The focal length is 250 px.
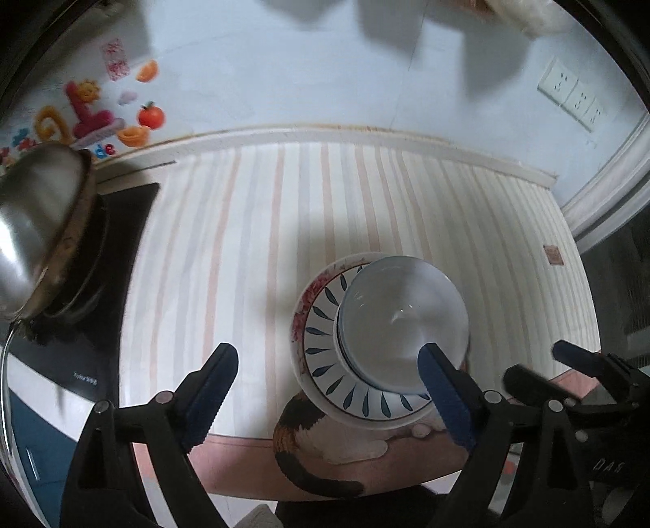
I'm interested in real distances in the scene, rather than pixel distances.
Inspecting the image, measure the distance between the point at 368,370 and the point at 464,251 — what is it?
0.291 m

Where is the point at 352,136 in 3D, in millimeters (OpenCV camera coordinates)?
(49, -249, 397)

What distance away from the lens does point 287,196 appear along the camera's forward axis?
0.367 metres

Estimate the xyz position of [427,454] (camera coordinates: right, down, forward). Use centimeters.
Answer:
(13.0, 23.1, 23.7)

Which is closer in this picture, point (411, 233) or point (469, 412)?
point (469, 412)

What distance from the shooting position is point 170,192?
361 mm

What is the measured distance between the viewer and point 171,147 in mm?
360

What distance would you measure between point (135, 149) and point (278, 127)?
0.998 feet

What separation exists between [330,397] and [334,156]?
1.244 feet

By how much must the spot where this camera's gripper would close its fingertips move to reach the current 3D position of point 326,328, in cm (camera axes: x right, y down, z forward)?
(0.2, 2.5, 13.8)

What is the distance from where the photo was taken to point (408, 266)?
204mm

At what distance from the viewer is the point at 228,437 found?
0.234 meters

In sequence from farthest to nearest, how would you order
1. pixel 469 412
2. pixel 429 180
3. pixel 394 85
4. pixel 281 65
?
pixel 429 180 → pixel 394 85 → pixel 281 65 → pixel 469 412

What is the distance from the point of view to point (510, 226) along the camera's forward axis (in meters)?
0.390

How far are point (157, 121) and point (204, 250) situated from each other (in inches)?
10.95

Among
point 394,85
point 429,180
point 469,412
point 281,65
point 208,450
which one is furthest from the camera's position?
point 429,180

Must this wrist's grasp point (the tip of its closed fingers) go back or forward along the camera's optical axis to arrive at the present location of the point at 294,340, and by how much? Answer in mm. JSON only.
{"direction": "forward", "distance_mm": 115}

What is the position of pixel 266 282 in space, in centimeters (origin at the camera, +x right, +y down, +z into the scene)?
(-7.6, 1.0, 31.3)

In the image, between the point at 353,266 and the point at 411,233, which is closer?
the point at 353,266

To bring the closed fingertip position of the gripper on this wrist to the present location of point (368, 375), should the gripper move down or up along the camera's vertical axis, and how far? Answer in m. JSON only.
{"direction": "down", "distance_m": 0.036}

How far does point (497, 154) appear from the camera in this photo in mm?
416

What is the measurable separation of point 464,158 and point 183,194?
0.557 meters

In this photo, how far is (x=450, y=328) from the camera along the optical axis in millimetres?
195

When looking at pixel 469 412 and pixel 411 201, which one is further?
pixel 411 201

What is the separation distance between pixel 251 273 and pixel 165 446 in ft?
0.918

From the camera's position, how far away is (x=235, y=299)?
300mm

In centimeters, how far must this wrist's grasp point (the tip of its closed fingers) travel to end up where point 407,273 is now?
11.1
